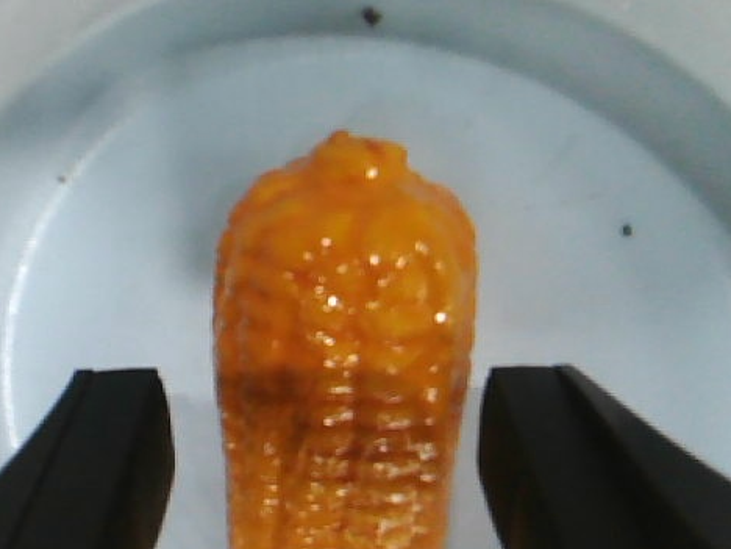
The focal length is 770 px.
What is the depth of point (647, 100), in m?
0.126
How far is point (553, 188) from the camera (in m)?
0.141
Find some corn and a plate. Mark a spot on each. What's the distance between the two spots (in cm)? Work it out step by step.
Corn: at (347, 265), depth ≈ 11.2 cm
Plate: at (642, 222), depth ≈ 14.0 cm
Gap across the image ≈ 5.5 cm
Depth gap = 14.0 - 11.2 = 2.8 cm
Distance = sqrt(gap across the image^2 + depth gap^2) = sqrt(5.5^2 + 2.8^2) = 6.2 cm
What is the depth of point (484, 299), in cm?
14.9
